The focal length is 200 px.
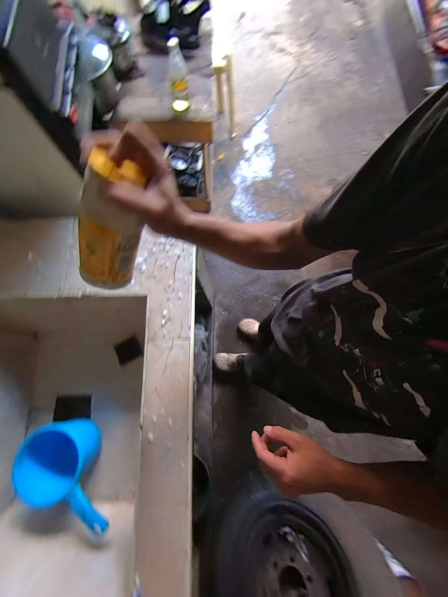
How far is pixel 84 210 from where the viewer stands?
0.678ft

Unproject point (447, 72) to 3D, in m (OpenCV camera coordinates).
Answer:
(0.958, -0.968, 0.852)

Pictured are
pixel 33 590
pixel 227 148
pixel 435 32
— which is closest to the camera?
pixel 33 590

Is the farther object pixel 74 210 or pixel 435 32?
pixel 435 32

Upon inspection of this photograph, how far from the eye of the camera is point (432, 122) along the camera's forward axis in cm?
16.0

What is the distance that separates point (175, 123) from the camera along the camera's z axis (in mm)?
835

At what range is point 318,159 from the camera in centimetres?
171.9

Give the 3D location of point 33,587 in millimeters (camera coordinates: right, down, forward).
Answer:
(-386, 585, 403)

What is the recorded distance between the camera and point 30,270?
480mm

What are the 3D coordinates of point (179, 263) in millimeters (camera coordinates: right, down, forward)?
(-103, -82, 467)

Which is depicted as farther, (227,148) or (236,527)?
(227,148)

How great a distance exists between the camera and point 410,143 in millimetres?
173

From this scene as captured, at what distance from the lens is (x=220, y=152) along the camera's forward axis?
168.1cm

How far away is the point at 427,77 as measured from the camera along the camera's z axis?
1.047 m

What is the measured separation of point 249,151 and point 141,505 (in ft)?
7.169

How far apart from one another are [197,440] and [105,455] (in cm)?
64.1

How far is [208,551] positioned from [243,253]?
1169mm

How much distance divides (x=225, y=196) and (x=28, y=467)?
1688 millimetres

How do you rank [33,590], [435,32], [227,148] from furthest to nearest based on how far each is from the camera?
[227,148] → [435,32] → [33,590]

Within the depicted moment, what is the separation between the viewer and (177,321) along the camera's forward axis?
17.36 inches

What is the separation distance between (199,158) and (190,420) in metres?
1.571

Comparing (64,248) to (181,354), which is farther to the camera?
(64,248)

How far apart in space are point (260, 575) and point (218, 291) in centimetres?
126.9
